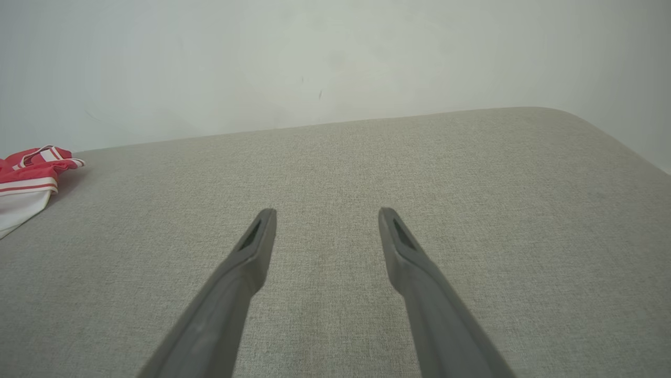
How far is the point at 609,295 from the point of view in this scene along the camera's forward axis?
167 mm

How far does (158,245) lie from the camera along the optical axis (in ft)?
0.77

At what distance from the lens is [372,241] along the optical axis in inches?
8.47

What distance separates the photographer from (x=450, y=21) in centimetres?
45.1

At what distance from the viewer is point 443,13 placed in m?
0.44

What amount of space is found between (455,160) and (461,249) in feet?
0.41

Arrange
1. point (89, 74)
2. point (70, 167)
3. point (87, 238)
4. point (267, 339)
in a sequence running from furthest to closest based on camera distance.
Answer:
point (89, 74)
point (70, 167)
point (87, 238)
point (267, 339)

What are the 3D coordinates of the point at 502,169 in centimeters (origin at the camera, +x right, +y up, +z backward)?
(17.9, 1.9, -27.0)

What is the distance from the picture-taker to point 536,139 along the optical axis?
0.32 m

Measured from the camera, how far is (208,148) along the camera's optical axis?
1.265ft

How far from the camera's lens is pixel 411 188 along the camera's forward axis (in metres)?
0.26

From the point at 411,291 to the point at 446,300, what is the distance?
0.01 metres

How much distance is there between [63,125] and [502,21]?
39.80 inches

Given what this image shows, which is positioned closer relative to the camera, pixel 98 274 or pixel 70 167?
pixel 98 274

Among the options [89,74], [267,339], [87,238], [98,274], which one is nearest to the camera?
[267,339]

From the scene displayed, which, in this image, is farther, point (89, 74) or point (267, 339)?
point (89, 74)

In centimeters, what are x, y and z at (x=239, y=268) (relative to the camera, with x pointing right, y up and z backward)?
(-2.8, -2.4, -7.6)

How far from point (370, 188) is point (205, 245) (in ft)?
0.54

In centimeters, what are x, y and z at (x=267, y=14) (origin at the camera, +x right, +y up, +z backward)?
(-12.0, 31.4, -45.9)

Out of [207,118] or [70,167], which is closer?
[70,167]

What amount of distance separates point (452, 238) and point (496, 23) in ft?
1.49

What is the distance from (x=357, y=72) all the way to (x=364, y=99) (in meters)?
0.06

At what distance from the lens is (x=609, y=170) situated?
262mm
